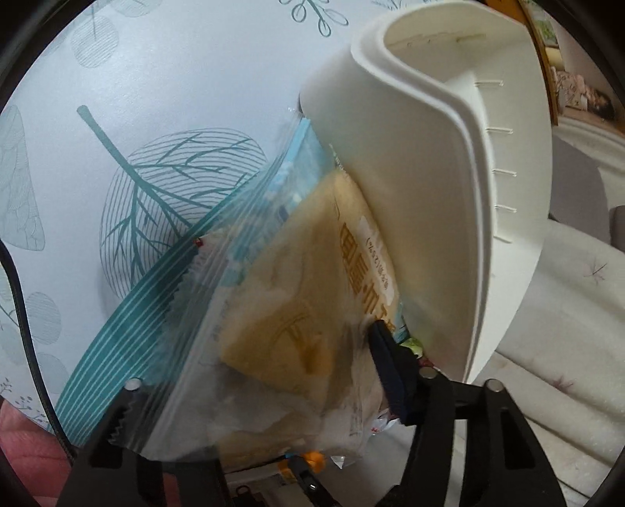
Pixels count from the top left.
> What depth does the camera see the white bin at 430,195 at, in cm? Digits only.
7.5
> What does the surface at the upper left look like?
It is a pale, shiny surface printed with teal leaf patterns.
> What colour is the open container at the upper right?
White
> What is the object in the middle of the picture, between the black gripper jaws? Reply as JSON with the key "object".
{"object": "clear plastic zip bag"}
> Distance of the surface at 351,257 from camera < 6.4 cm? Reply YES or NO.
NO
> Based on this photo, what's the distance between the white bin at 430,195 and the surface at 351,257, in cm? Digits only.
4.6
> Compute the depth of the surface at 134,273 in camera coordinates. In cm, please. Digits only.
10.1
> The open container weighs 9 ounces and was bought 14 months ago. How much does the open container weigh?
9 ounces
